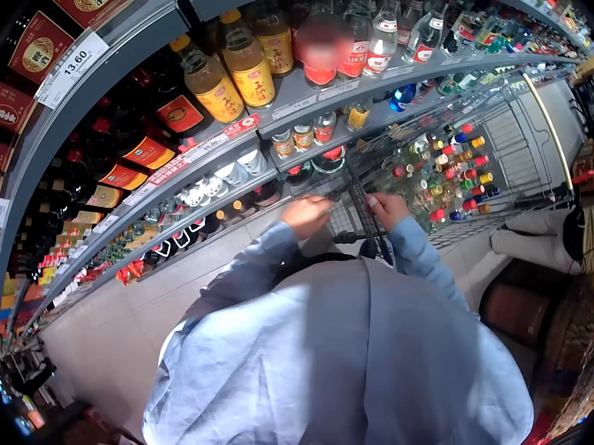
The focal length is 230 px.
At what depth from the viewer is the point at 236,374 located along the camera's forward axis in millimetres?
153

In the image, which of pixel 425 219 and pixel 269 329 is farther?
pixel 425 219

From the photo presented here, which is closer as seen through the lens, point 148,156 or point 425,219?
point 148,156

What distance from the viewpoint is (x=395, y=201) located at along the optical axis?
15.45 inches

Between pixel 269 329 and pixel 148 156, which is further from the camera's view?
pixel 148 156

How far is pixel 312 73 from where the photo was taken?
1.290ft

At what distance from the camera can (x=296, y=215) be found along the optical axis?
431 mm

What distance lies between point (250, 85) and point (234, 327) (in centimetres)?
38.9

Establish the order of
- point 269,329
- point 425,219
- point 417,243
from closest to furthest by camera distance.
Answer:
point 269,329 < point 417,243 < point 425,219

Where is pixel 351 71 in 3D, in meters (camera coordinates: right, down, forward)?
(0.117, -0.326, 0.404)

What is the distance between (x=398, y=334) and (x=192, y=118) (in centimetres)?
50.3

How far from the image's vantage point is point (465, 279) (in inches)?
48.65

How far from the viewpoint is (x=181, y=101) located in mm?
338

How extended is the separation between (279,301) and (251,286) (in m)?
0.207

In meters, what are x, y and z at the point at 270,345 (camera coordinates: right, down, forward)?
(-0.023, 0.106, 0.176)

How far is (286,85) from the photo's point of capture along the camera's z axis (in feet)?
1.486

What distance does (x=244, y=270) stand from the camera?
1.289 feet

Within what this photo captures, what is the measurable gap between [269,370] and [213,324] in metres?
0.068

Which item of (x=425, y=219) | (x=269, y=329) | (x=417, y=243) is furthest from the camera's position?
(x=425, y=219)

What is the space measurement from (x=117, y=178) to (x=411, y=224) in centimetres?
60.2

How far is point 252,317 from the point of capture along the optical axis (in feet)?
0.637

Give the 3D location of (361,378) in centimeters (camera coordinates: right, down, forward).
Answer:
(5.5, 13.5, 15.8)

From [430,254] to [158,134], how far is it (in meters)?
0.590
